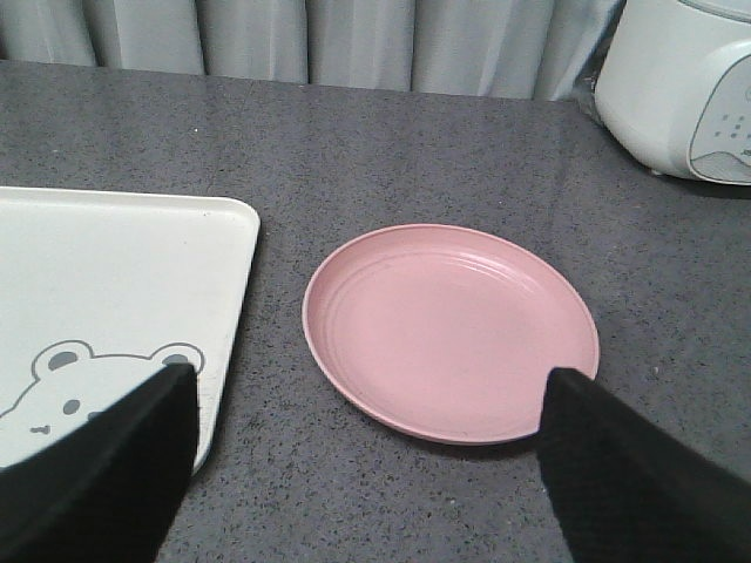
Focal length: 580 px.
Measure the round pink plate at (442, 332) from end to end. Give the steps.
True span ≈ 19.2 cm
Edge pixels: (304, 298), (596, 371)
Apparent span = √((596 - 304)² + (371 - 298)²) = 301 px
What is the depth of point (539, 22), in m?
0.674
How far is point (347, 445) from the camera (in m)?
0.343
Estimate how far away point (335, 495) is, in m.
0.320
